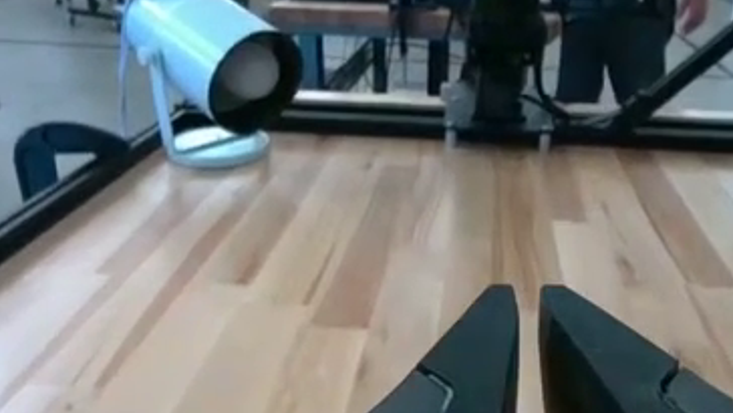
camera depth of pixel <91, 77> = 445.7cm
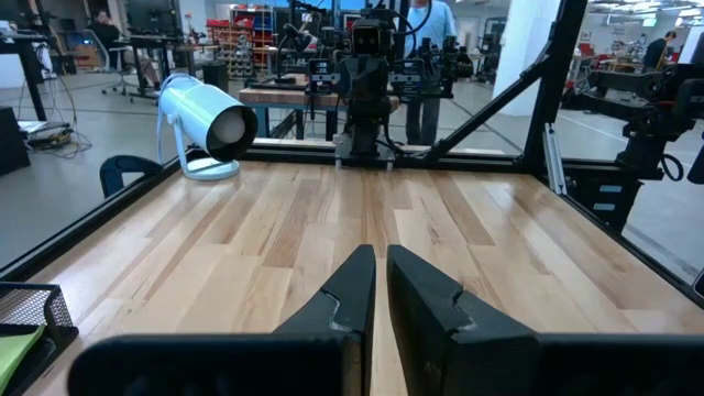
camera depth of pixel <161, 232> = 47.9cm
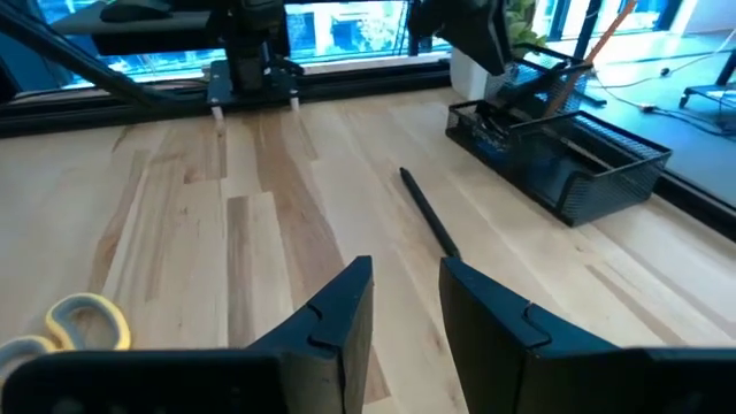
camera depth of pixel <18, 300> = 26.2cm
